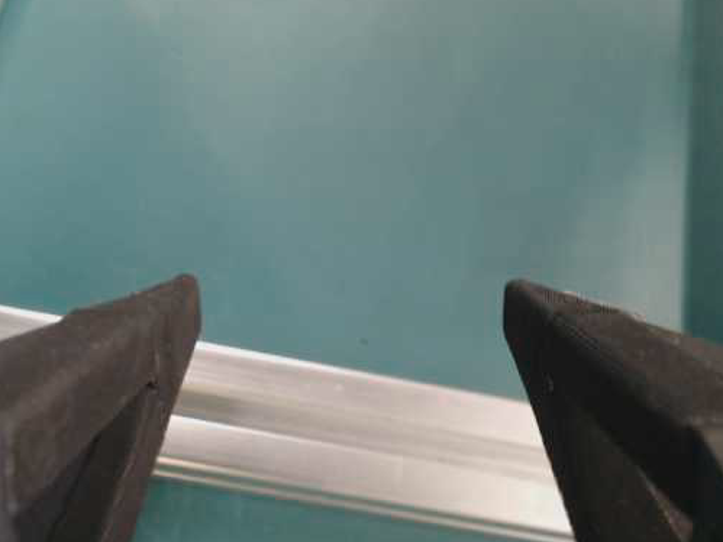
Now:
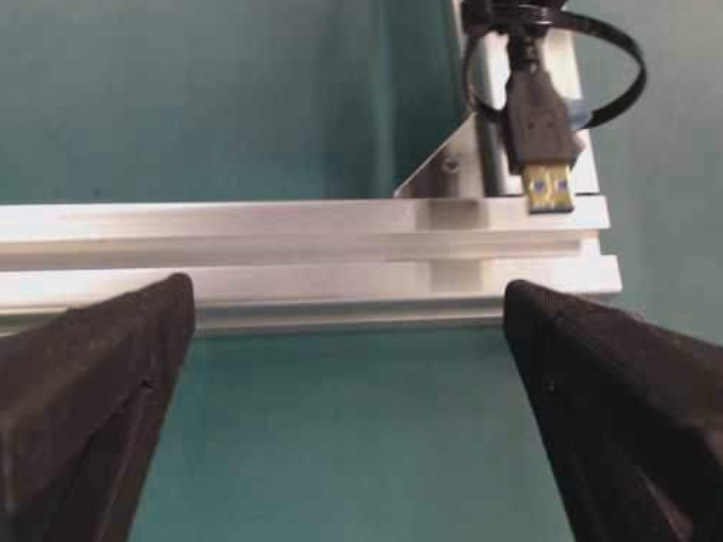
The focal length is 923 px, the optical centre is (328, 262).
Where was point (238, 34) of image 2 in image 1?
[535, 192]
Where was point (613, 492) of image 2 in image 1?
on the gripper
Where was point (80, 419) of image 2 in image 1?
on the gripper
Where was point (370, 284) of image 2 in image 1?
hidden
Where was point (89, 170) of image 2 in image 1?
[360, 314]
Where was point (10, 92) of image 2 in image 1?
[293, 211]
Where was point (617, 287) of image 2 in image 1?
out of view
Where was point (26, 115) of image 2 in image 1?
[305, 240]
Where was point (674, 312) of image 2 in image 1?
out of view
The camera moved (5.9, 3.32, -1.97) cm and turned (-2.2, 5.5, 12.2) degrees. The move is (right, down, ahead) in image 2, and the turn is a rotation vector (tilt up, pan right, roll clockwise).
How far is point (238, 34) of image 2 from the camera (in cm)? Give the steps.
In image 1: (535, 192)
Lens distortion: small
With the camera's turn undone = (535, 192) rotated by (2.2, -5.5, -12.2) degrees = (422, 125)
Shift in x = 422 - 238 = 184 px
Pixels from centre = 422 - 328 = 94 px
Depth = (focal length × move right - pixels from centre × move ahead) / shift = (923 × 5.9 - 94 × (-1.97)) / 184 = (5445.7 - (-185.18)) / 184 = 5630.88 / 184 = 30.6 cm
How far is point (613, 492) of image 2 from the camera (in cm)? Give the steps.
In image 1: it moves with the camera, so can't triangulate
Estimated depth ≈ 13.1 cm
